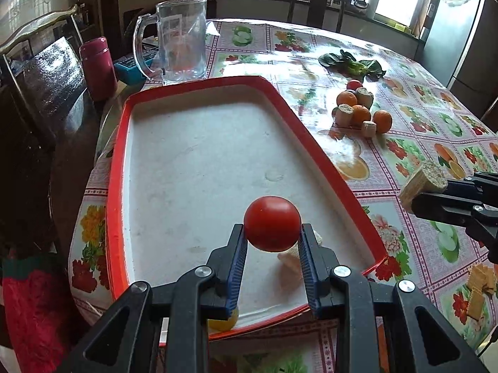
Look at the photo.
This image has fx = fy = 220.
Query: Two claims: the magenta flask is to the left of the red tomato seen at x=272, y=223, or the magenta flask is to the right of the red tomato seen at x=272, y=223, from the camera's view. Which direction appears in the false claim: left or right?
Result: right
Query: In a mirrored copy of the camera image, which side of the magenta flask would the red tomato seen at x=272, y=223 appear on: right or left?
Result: left
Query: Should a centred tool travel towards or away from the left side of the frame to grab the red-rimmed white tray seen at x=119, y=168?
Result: towards
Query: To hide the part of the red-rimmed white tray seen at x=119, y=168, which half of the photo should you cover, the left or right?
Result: left
